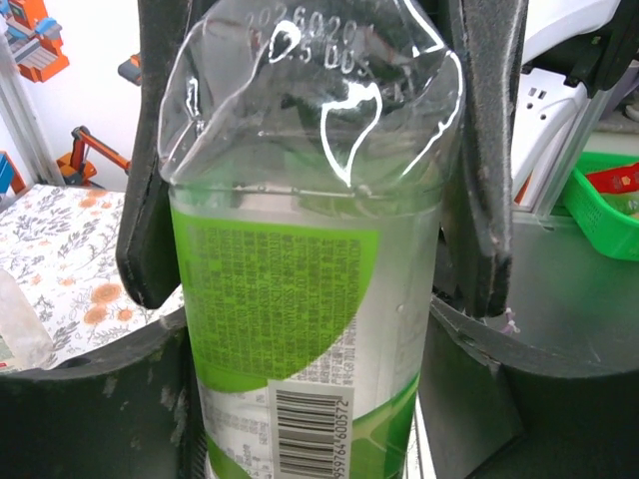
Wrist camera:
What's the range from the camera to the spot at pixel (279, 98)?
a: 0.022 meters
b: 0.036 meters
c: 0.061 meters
c
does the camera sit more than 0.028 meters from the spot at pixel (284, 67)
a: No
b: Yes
b
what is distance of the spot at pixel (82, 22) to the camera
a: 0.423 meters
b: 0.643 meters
b
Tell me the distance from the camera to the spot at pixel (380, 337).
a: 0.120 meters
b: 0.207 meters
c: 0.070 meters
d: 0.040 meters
c
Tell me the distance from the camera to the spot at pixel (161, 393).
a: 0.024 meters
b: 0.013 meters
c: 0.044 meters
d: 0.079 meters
d
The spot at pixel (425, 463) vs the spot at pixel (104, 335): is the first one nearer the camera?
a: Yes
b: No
a
